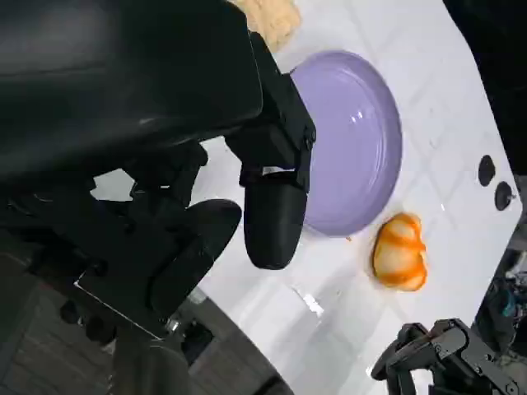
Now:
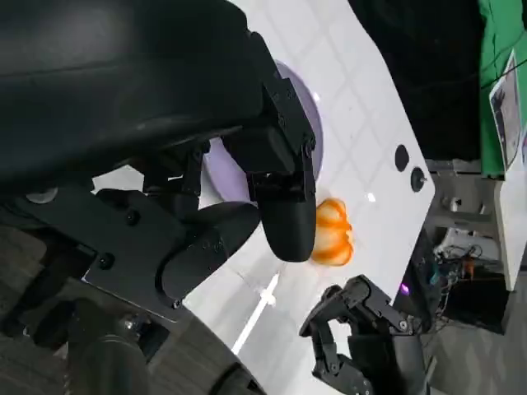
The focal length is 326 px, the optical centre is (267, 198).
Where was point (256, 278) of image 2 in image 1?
[314, 296]
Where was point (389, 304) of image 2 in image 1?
[490, 359]
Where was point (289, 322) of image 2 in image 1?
[346, 346]
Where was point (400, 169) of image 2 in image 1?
[484, 184]
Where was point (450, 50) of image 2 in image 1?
out of view
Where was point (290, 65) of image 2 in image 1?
[371, 62]
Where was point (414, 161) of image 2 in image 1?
[501, 175]
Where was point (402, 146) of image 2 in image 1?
[487, 156]
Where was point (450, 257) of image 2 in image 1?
[522, 284]
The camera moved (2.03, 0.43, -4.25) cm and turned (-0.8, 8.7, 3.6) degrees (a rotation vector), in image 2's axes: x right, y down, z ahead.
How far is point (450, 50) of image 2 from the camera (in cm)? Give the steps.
Match in image 1: out of view, so can't triangulate
Depth by eye: about 76.8 cm
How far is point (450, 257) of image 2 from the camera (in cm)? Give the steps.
Match in image 1: (522, 284)
Lens distortion: small
Without the rotation = (522, 284) rotated by (0.8, -8.7, -3.6) degrees = (454, 258)
Disparity in x = 454 - 450 = 4 px, too small to triangulate
Depth by eye: about 224.1 cm
